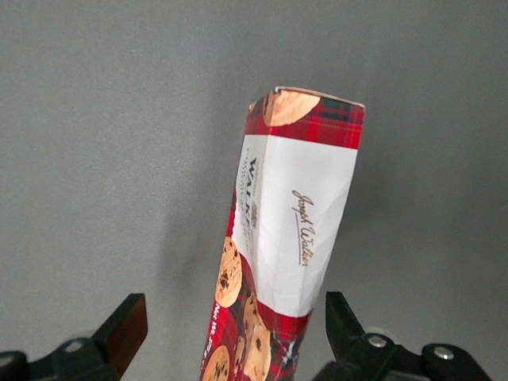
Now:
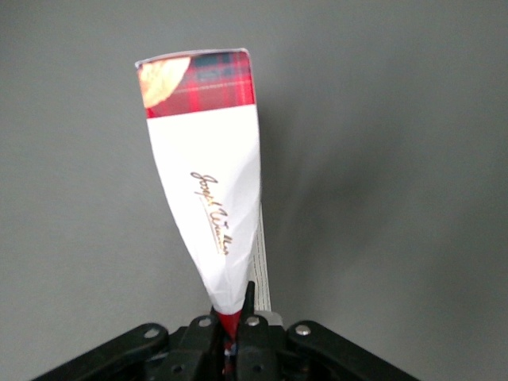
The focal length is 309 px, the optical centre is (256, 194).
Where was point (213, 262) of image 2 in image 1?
moved
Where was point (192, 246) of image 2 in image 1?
moved
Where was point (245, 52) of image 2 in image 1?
moved
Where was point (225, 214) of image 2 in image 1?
moved
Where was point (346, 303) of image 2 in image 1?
[353, 244]
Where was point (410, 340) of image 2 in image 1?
[451, 267]
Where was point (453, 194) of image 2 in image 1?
[447, 54]
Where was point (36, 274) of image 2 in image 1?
out of view
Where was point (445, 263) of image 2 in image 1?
[465, 152]
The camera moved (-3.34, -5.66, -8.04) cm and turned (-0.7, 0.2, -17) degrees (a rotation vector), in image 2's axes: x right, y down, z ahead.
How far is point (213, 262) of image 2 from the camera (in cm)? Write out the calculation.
Same point in image 1: it moved, so can't triangulate
Estimated depth ~ 12.1 cm
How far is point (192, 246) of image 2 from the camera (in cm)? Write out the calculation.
Same point in image 1: it moved, so can't triangulate
Estimated depth ~ 12.0 cm
